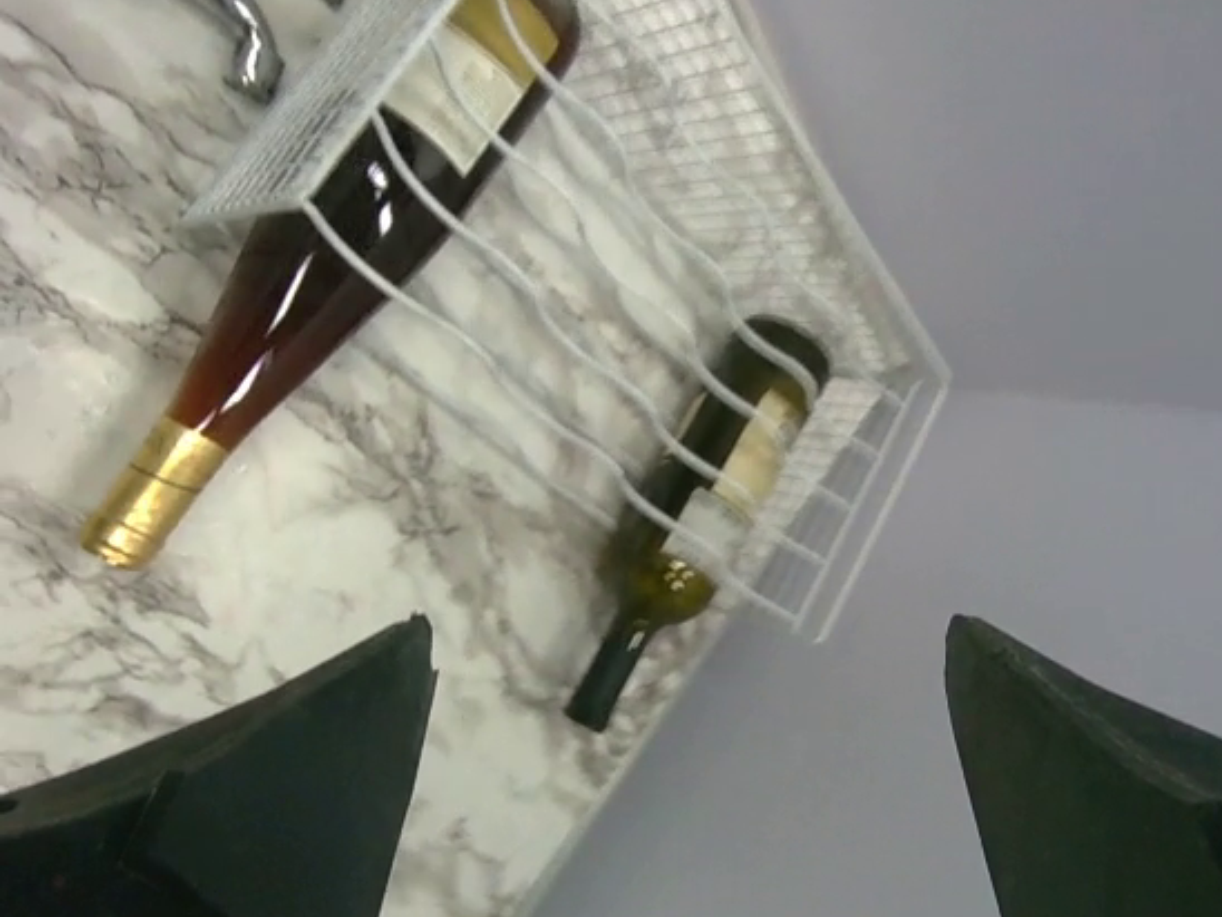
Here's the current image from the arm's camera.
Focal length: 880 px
Q: Someone sees this photo reflected in a mirror. Which half, right or left, should they look at to find the gold cap at (150, 496)?
A: right
Q: After spinning the image half a turn, is the wine bottle at (295, 300) on the right-hand side?
A: yes
Q: Were the photo printed and hung upside down on a wall, which of the wine bottle at (295, 300) or the gold cap at (150, 496) would be seen nearer the floor?
A: the wine bottle
Q: Starting from the middle of the photo, should the arm slide left or right to avoid the wine bottle at (295, 300)?
A: right
